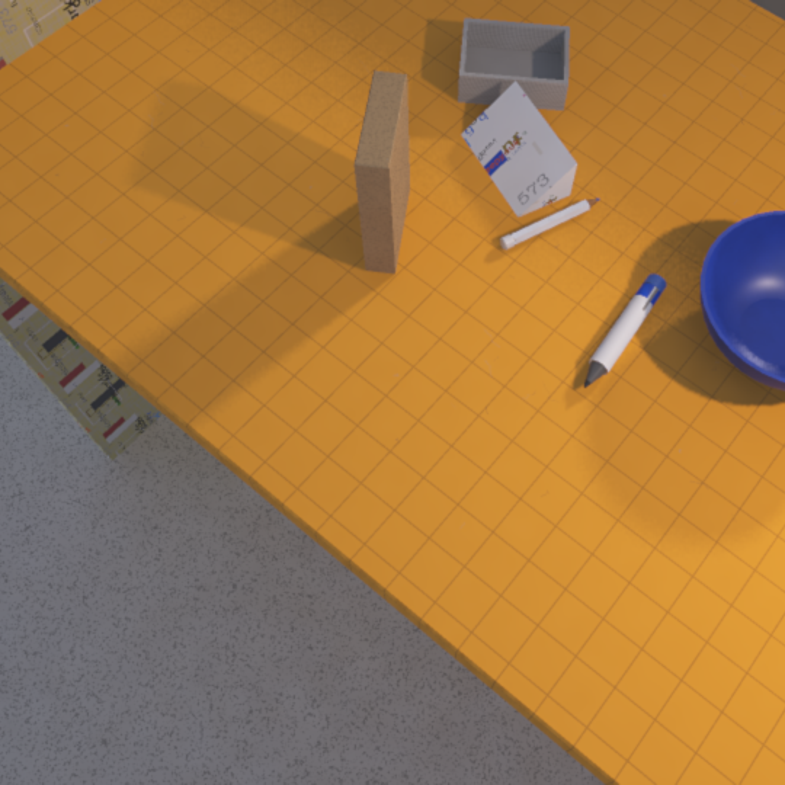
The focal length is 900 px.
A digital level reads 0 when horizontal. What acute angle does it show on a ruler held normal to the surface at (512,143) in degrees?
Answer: 52°.
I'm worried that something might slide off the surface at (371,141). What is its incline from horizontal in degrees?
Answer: 0°.
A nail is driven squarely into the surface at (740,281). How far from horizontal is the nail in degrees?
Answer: 48°.
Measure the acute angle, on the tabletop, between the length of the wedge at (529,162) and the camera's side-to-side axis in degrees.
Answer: 63°.
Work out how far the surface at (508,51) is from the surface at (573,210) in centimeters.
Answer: 18.6 centimetres.
